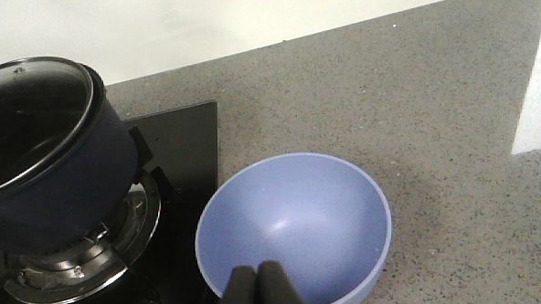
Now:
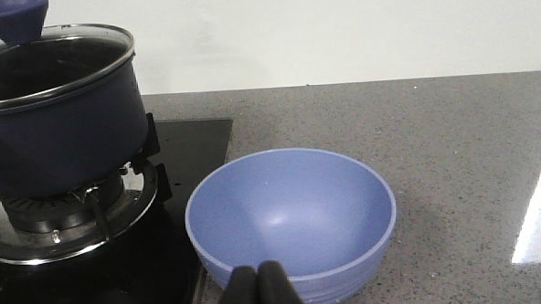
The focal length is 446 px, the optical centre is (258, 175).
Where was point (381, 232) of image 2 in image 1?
[380, 238]
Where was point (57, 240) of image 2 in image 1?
[81, 275]
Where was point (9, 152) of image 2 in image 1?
[16, 224]
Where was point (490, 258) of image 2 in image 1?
[484, 225]
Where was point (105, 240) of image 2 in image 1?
[124, 269]
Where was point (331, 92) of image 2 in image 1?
[309, 47]
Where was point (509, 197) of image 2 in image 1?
[498, 151]
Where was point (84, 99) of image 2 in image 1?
[71, 159]
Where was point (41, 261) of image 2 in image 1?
[73, 300]
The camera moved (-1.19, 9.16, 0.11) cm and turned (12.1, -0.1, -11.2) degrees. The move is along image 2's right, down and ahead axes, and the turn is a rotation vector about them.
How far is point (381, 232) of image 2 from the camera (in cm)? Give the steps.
Same point in image 1: (380, 238)
Lens distortion: small
Corrected for the turn = (380, 238) rotated by (-12.1, 0.1, 11.2) degrees = (363, 363)
Disparity in y = 363 - 232 = 131 px
Pixels from centre = 363 - 175 = 188 px
Depth = (focal length * move down - pixels from centre * move ahead) / disparity = (446 * 9.16 - 188 * 0.11) / 131 = (4085.36 - 20.68) / 131 = 4064.68 / 131 = 31.0 cm
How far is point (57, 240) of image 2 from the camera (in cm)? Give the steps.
Same point in image 1: (81, 275)
Lens distortion: small
Corrected for the turn = (81, 275) rotated by (-12.1, 0.1, 11.2) degrees = (44, 340)
Disparity in y = 340 - 240 = 100 px
Pixels from centre = 340 - 175 = 165 px
Depth = (focal length * move down - pixels from centre * move ahead) / disparity = (446 * 9.16 - 165 * 0.11) / 100 = (4085.36 - 18.15) / 100 = 4067.21 / 100 = 40.7 cm
